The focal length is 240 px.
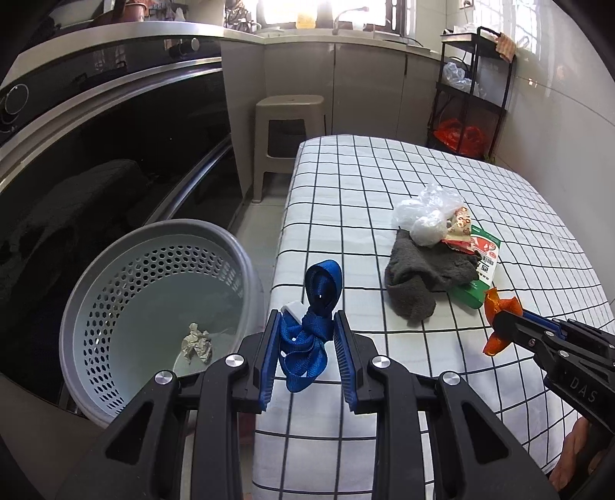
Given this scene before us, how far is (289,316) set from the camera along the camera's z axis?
12.7 centimetres

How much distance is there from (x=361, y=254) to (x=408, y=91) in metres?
1.134

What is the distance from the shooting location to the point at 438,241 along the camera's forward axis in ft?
0.750

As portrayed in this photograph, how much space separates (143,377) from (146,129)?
0.446 meters

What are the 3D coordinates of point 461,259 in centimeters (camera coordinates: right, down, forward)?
(16.1, 0.2, 20.9)

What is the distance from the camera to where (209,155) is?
0.610 m

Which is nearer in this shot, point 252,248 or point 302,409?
point 302,409

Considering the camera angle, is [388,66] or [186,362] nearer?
[186,362]

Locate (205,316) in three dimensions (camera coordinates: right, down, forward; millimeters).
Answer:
(-183, 106, 384)

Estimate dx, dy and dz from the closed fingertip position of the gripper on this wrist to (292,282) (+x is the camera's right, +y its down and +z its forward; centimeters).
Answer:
(-1.5, -0.9, 10.4)

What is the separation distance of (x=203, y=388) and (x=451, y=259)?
244mm

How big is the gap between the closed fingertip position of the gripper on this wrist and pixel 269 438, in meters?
0.102

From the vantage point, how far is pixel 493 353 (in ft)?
0.387

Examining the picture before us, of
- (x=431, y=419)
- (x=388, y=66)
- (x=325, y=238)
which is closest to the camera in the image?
(x=431, y=419)

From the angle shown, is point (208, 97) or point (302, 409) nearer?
point (302, 409)

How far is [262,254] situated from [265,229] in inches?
5.54

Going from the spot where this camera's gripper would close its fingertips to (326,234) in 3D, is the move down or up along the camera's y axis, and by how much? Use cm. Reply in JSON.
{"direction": "up", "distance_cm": 6.3}

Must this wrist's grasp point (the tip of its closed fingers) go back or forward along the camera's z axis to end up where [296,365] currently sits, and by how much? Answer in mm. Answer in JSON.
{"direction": "back", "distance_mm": 19}

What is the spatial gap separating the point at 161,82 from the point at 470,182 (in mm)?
690

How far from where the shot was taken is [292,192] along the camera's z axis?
353 mm

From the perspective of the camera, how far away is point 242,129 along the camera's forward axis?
31.88 inches

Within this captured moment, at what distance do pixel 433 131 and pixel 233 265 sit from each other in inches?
46.70

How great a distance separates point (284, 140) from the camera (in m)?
0.881

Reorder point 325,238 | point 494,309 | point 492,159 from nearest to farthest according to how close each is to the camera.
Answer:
point 494,309 < point 325,238 < point 492,159

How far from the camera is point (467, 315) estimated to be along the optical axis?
20.0cm

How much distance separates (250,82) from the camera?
2.533 feet

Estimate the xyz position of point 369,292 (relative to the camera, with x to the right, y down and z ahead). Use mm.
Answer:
(61, 34, 226)
